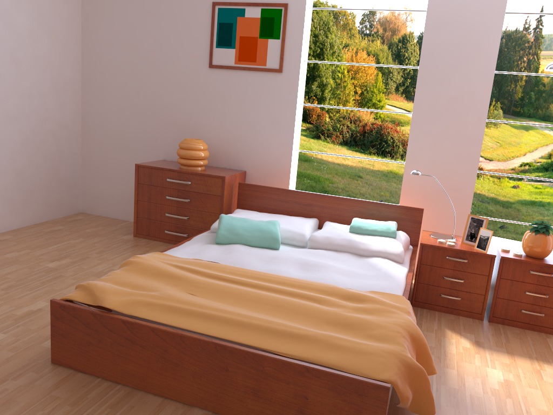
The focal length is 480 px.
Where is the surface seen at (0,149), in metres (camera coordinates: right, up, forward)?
(-2.14, 0.45, 3.72)

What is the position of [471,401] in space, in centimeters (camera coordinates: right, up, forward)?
(85, -84, 208)

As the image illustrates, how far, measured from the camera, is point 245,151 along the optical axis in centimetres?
402

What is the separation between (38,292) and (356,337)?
6.37 feet

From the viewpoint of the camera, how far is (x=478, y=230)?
2.99m

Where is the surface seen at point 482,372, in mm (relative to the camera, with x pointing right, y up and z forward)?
(1008, -804, 2343)

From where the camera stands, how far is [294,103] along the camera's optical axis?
3815 millimetres

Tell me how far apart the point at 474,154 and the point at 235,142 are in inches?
73.8

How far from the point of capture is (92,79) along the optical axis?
4.39 metres

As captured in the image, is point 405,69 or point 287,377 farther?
point 405,69

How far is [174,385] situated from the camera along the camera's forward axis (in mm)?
1895

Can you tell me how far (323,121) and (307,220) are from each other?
2602 mm

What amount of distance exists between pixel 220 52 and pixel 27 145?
5.80 feet

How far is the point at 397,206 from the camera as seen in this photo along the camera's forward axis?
3.44 metres

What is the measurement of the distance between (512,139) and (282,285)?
12.8ft

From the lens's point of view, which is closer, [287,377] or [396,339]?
[287,377]

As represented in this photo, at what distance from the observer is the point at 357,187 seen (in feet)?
19.2

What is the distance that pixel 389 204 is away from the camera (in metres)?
3.46

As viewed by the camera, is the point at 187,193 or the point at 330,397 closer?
the point at 330,397

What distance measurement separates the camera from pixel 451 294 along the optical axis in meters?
2.99

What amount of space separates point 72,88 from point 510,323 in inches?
157

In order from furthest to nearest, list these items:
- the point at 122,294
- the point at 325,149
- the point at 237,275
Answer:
the point at 325,149, the point at 237,275, the point at 122,294

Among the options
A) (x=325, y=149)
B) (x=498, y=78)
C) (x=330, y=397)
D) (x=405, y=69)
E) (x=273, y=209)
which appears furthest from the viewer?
(x=325, y=149)
